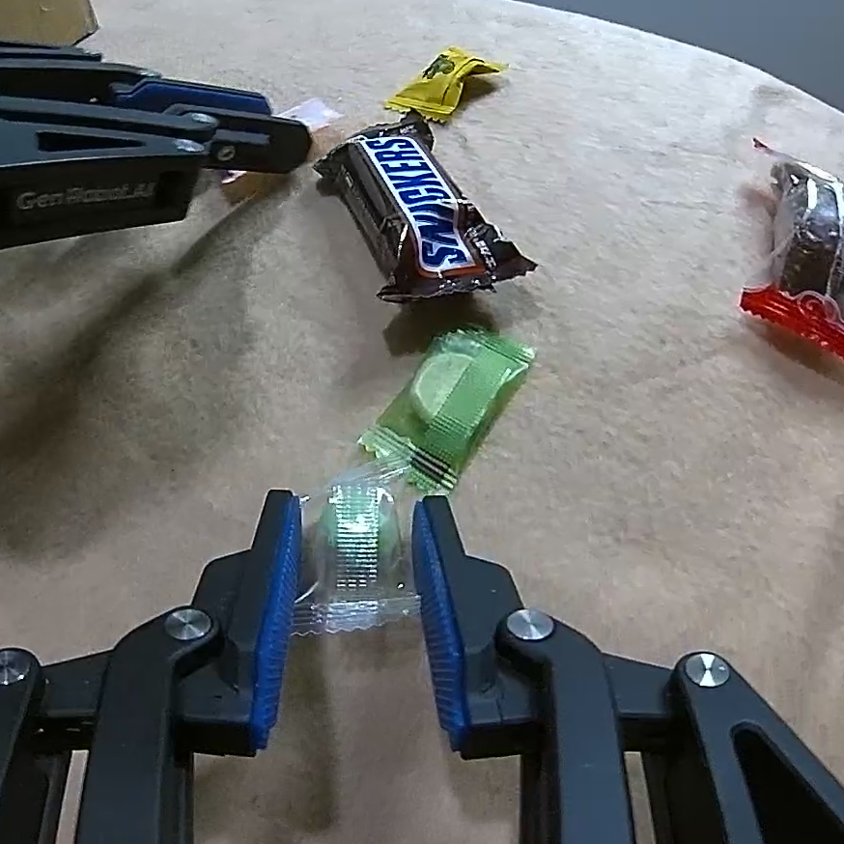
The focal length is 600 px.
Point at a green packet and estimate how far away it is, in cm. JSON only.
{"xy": [465, 380], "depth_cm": 14.3}
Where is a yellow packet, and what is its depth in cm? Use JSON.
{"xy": [433, 93], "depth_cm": 20.3}
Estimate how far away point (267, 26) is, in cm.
26.0
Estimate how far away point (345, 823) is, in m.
0.095
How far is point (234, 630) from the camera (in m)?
0.077
